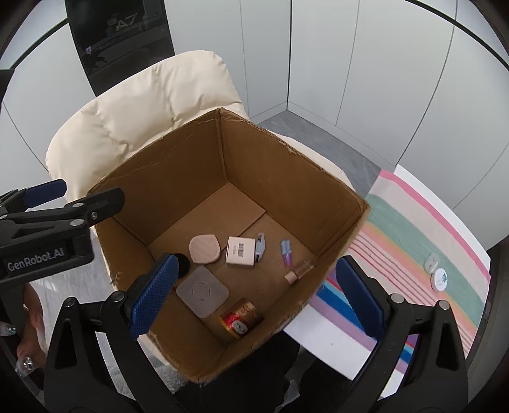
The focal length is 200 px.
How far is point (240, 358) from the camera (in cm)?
12.9
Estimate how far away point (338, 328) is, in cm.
27.3
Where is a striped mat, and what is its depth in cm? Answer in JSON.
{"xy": [413, 241], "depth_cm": 34.6}
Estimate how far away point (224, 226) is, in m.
0.427
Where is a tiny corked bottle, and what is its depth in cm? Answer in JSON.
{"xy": [299, 270], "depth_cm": 36.6}
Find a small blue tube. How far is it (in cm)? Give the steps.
Pixel: (286, 252)
Opposite edges: (285, 239), (288, 267)
Size in the image = √((288 - 285)² + (267 - 239)²) = 28 px
True size ≈ 5.9 cm
Distance = focal length · true size / size in the image = 200 · 5.9 / 28 = 42.1 cm
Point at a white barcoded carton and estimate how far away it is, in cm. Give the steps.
Pixel: (240, 250)
Opposite edges: (239, 265), (242, 237)
Size in the image = √((242 - 239)² + (265 - 237)²) = 28 px
True size ≈ 5.2 cm
Distance = focal length · true size / size in the image = 200 · 5.2 / 28 = 37.1 cm
